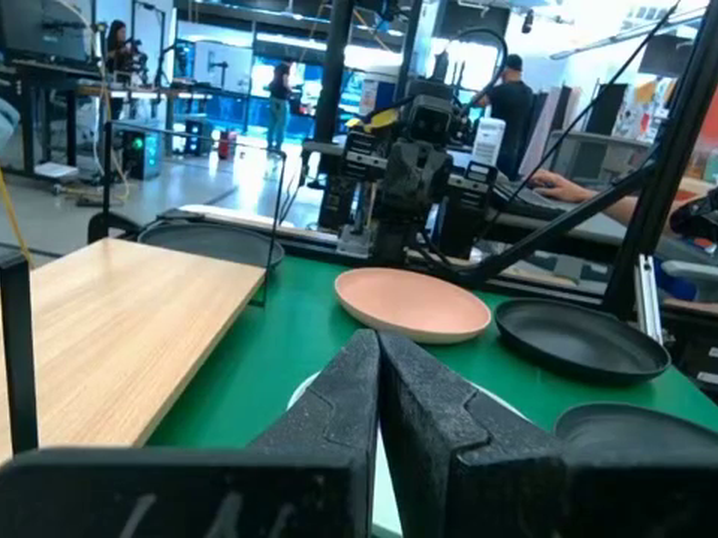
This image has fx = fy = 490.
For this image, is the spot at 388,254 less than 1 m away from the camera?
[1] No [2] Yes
[2]
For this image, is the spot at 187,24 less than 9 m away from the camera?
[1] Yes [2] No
[1]
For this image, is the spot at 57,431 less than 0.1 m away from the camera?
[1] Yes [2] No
[2]
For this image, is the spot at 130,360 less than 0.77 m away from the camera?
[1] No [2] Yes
[2]
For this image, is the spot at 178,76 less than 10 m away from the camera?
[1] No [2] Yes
[2]
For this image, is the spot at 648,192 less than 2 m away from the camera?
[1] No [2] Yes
[2]
